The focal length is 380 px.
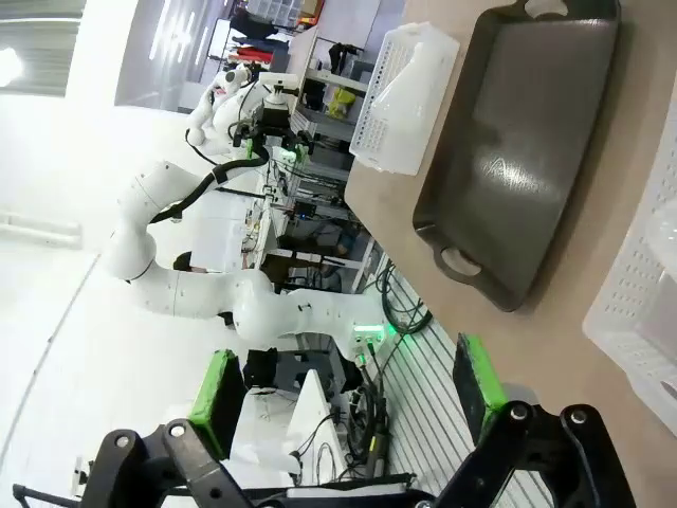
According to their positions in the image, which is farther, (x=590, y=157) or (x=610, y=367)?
(x=590, y=157)

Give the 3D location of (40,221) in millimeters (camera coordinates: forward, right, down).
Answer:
(2800, -2783, -381)

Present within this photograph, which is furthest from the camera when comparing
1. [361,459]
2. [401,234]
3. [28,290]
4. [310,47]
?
[28,290]

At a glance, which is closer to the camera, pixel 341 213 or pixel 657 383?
pixel 657 383

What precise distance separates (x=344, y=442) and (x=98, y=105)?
10.360 feet

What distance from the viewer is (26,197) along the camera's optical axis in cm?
267.1

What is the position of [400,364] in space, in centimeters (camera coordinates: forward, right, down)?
(87.8, 14.3, 24.0)

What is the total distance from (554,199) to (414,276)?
30.5cm

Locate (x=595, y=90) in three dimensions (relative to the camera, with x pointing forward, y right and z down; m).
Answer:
(0.322, 0.277, -0.187)

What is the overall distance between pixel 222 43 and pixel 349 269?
10.470ft

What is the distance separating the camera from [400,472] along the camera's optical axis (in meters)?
0.79

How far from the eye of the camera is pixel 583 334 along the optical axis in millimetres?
320

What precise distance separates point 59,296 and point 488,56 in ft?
10.87

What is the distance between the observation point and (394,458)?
0.82 meters

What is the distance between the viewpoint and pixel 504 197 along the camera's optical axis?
457mm

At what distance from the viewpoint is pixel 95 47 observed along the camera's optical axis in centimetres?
238.3

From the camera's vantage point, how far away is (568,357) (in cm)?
33.2

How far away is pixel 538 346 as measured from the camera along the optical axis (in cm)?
37.2

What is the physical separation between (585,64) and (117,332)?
3.08 meters

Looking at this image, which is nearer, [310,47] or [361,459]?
[361,459]

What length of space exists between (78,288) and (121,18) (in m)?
2.30

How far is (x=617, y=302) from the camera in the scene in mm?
243

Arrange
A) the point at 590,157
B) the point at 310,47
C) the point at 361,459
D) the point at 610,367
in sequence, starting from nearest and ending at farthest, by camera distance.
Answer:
the point at 610,367 < the point at 590,157 < the point at 361,459 < the point at 310,47
